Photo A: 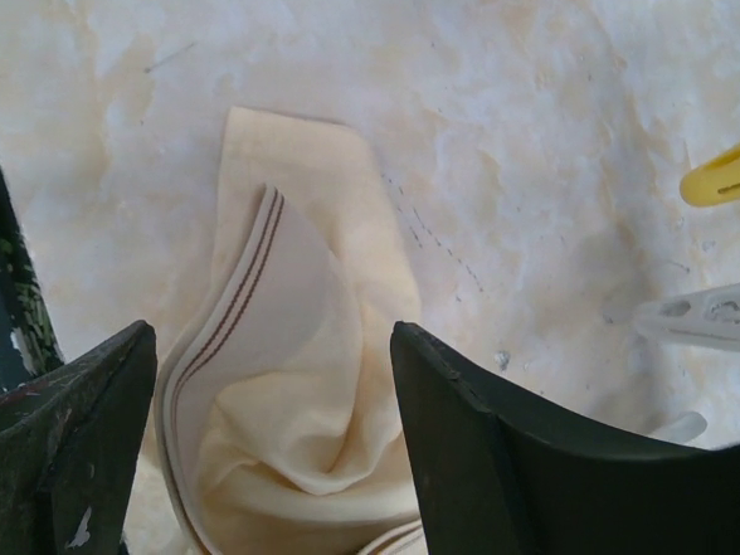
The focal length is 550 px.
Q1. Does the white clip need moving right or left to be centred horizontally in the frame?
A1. left

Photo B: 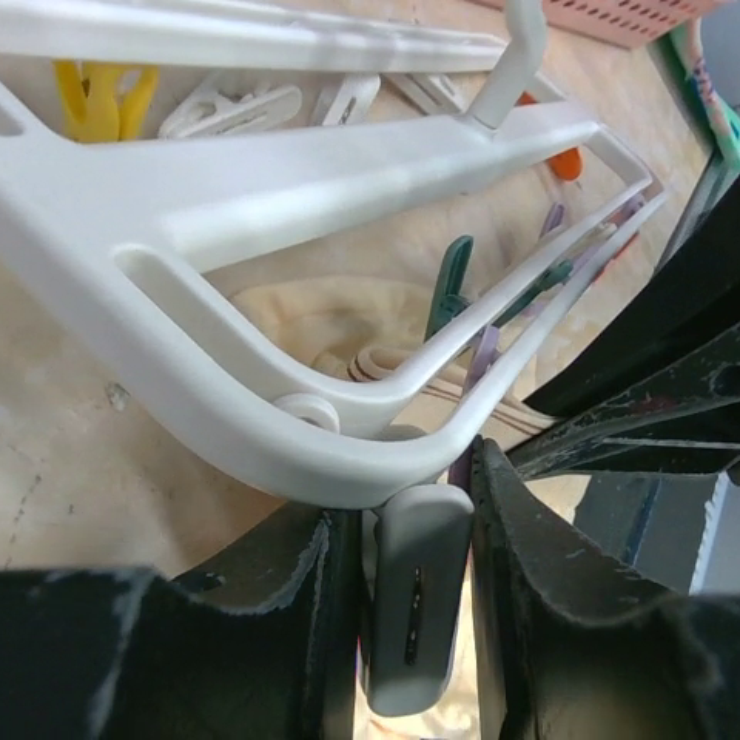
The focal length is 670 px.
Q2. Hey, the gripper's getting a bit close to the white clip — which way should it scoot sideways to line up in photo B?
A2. left

